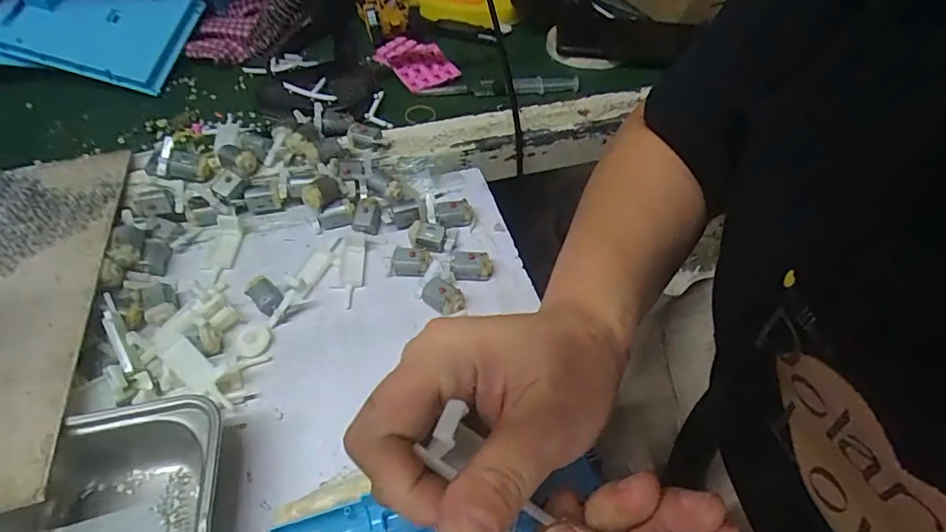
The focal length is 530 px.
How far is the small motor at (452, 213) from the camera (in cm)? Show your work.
Edge pixels: (434, 213), (474, 213)
Real size ≈ 3.1 cm
Apparent size = 474 - 434 = 40 px
Distance = focal length × real size / apparent size = 530 × 3.1 / 40 = 41.1 cm
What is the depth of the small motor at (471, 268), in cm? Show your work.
Edge pixels: (450, 266), (493, 266)
Real size ≈ 3.2 cm
Apparent size = 493 - 450 = 43 px
Distance = focal length × real size / apparent size = 530 × 3.2 / 43 = 39.4 cm
